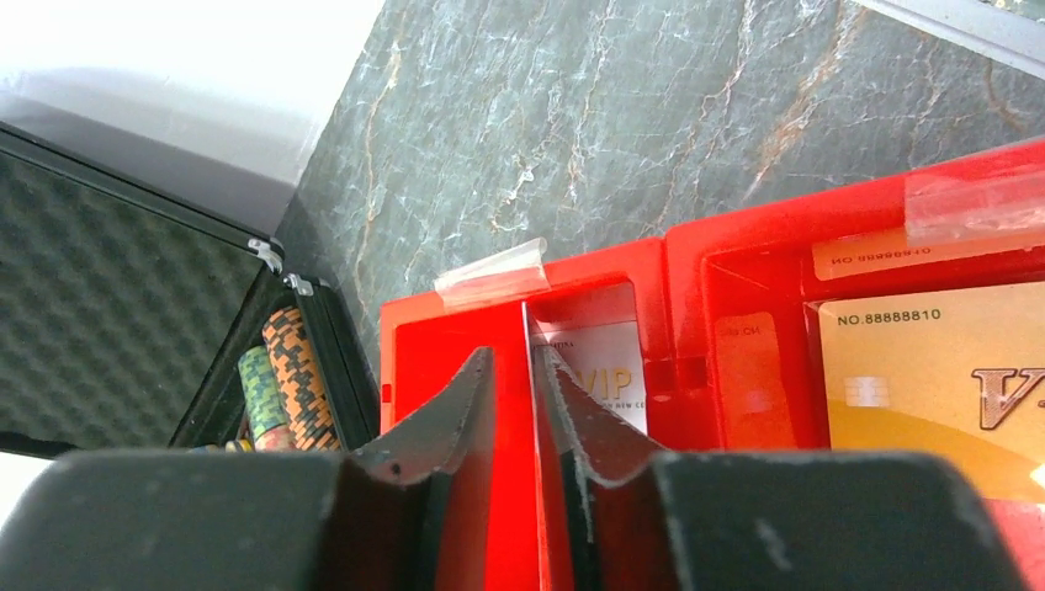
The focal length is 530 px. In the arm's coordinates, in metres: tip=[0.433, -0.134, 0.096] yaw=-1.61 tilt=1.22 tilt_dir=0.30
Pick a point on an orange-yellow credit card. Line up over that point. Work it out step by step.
Orange-yellow credit card: at (934, 353)
Spot straight below the gripper: (648, 372)
Error right in the image ≈ 0.088 m
Error up in the image ≈ 0.000 m
Image right, in the arm's axes = (cos(yaw), sin(yaw)) = (cos(-1.61), sin(-1.61)) = (-0.039, -0.999)
Image up, in the arm's axes = (-sin(yaw), cos(yaw)) = (0.999, -0.039)
Move = error right × image right + error up × image up = 0.088 × (-0.039, -0.999) + 0.000 × (0.999, -0.039) = (-0.003, -0.088) m
New position = tip + move = (0.433, -0.134) + (-0.003, -0.088) = (0.430, -0.222) m
Distance to move = √((-0.003)² + (-0.088)²) = 0.088 m
Lined up to begin with (within 0.02 m)? 0.088 ≥ 0.02, so no
